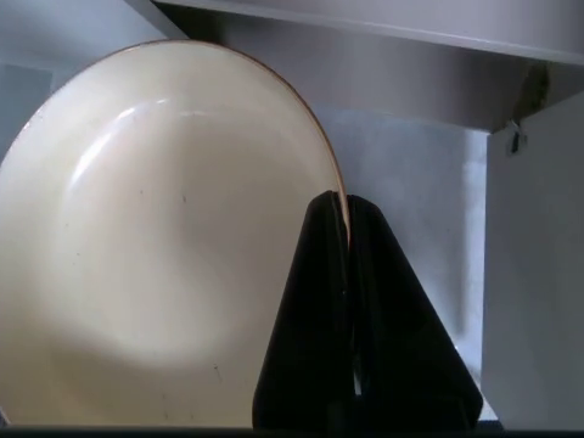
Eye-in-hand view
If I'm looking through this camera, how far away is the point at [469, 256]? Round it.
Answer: About 0.73 meters.
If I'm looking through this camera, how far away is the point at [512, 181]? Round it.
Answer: About 0.51 meters.
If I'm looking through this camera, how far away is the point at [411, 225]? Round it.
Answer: About 0.75 meters.
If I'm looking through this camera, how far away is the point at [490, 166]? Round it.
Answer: About 0.58 meters.
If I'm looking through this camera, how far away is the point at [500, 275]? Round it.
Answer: About 0.53 meters.
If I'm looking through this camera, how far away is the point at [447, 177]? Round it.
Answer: About 0.73 meters.
